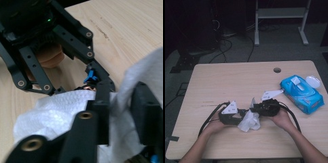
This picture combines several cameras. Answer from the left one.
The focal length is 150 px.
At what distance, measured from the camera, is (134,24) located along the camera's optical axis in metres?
0.292

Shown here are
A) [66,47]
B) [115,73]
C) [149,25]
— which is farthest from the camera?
[149,25]

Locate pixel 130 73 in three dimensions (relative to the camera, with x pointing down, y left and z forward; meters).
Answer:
(-0.005, -0.031, 0.090)

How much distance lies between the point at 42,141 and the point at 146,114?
0.153 ft

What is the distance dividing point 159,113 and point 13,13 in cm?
12.6

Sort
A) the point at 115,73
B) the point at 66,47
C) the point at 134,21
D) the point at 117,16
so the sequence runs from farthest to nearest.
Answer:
the point at 117,16 > the point at 134,21 > the point at 115,73 > the point at 66,47

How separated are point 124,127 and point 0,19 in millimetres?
123

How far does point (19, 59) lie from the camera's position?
15.6 cm

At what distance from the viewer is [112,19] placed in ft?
1.064

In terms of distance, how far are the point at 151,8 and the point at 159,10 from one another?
19 millimetres

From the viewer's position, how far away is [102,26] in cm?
31.3

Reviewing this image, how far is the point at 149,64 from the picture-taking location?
9.1cm

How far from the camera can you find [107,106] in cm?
7.1

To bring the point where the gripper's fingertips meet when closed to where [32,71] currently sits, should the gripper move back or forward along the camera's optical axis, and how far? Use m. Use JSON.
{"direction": "forward", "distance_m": 0.035}

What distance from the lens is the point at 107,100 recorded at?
0.076 m

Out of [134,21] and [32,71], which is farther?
[134,21]

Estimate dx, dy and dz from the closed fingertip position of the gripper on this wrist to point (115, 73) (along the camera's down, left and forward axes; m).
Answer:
(-0.018, -0.024, 0.108)

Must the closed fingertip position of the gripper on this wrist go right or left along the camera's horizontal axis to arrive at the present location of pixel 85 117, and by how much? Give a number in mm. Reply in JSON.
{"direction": "left", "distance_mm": 25}

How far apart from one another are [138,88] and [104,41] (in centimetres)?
21.1

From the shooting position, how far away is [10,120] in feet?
0.686

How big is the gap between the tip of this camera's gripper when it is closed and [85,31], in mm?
80

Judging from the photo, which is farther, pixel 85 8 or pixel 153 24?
pixel 85 8

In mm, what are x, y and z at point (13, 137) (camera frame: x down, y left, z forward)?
(67, 80, 191)

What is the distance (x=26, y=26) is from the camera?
0.149 metres

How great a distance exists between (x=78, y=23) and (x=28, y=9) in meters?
0.049

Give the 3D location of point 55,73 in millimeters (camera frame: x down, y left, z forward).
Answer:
(-13, 41, 248)

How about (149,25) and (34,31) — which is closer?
(34,31)
